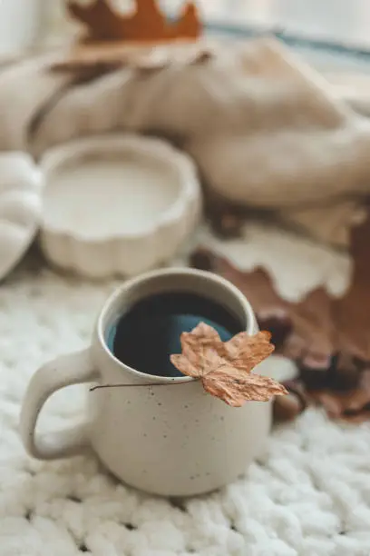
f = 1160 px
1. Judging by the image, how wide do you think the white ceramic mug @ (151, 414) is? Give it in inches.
Around 4.6in, I'd say.
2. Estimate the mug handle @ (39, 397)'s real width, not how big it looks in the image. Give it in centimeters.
Best guess: 3.2cm.
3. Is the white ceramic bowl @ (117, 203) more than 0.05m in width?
Yes.
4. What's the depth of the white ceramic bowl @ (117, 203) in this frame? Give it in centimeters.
The white ceramic bowl @ (117, 203) sits about 73.6cm away.
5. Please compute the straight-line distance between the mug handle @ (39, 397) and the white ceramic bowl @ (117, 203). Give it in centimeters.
roughly 20.8cm
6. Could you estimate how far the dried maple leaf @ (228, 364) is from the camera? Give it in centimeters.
54.7cm from the camera.
